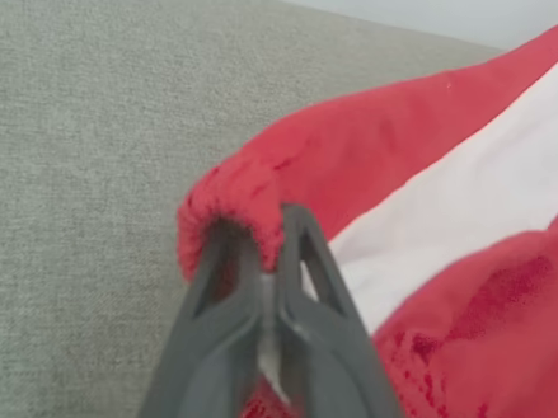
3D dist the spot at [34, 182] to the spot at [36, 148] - 0.6 inches
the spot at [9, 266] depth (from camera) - 6.2 inches
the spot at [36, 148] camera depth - 7.4 inches
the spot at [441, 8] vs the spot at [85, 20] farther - the spot at [441, 8]
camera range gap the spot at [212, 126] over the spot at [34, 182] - 2.1 inches
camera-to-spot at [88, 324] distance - 6.1 inches
